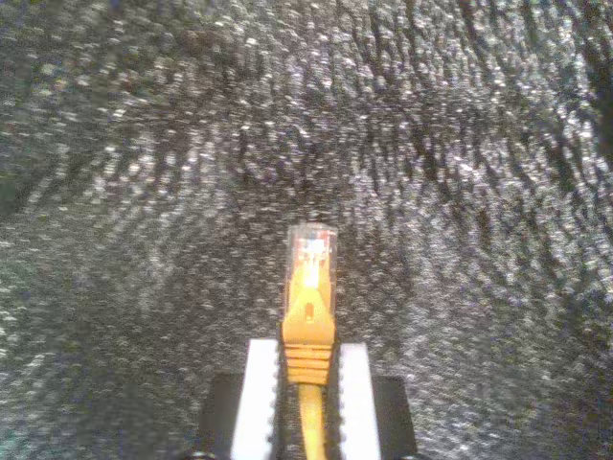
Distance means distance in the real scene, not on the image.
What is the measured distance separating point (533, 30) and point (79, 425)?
319 millimetres

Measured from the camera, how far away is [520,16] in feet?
1.03

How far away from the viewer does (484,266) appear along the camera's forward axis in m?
0.32

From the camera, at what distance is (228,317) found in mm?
313

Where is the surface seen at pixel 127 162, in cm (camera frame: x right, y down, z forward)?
(-9.9, -3.5, 31.4)

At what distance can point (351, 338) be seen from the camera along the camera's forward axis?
1.031 feet

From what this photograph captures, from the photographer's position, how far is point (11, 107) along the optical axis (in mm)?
313

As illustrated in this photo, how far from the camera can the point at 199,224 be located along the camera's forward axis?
314 mm

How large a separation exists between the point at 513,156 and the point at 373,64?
90 mm

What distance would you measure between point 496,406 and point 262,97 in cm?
20.7

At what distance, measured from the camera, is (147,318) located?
1.023 feet

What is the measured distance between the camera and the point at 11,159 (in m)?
0.31

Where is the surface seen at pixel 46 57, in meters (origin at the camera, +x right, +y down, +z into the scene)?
(-0.142, -0.090, 0.312)

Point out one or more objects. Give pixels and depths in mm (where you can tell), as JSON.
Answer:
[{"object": "clear plug", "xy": [311, 247]}, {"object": "cable", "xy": [308, 327]}, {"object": "mat", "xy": [145, 192], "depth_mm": 314}]

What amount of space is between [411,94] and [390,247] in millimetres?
83
